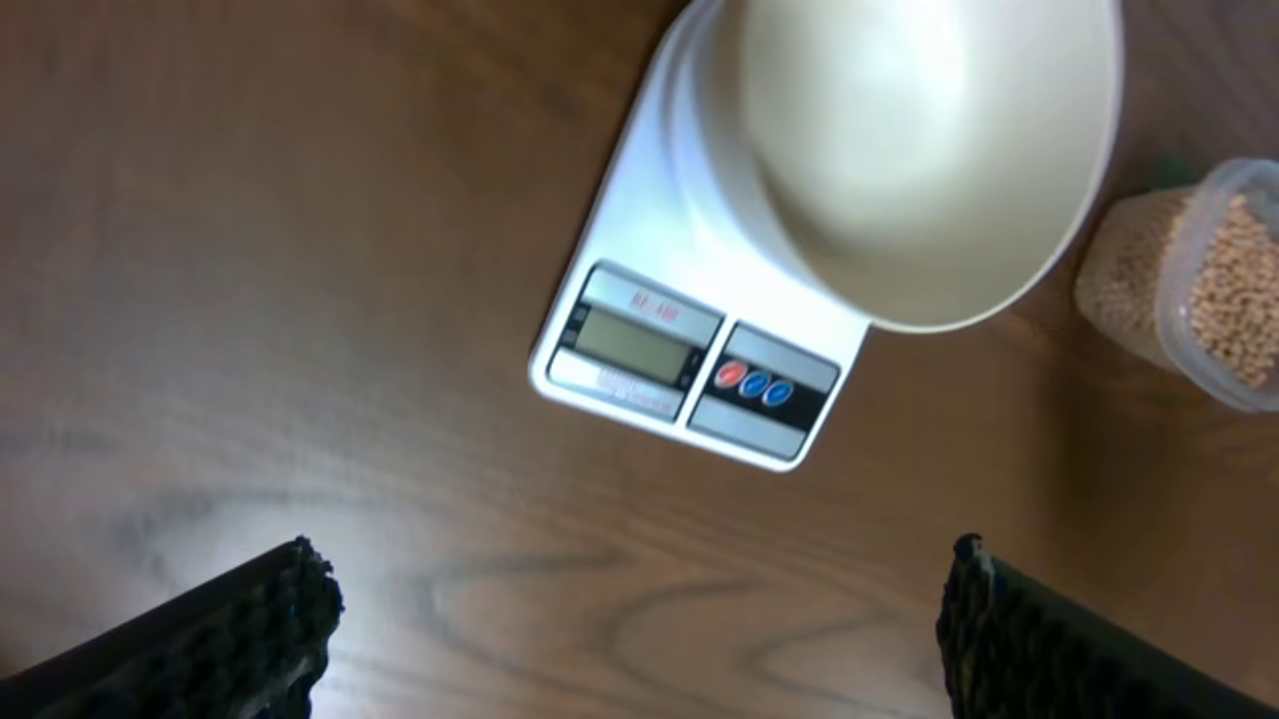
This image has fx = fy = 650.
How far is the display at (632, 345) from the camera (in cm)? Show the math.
Actual size ≈ 4.9 cm
Edges: (583, 327), (682, 365)
Size in the image = sqrt((682 - 583)^2 + (365 - 327)^2) = 106 px
Depth = focal length * actual size / size in the image = 650 * 4.9 / 106 = 30.0 cm
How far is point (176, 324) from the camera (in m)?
0.24
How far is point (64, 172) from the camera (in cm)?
21.8
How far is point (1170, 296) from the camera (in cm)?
33.9
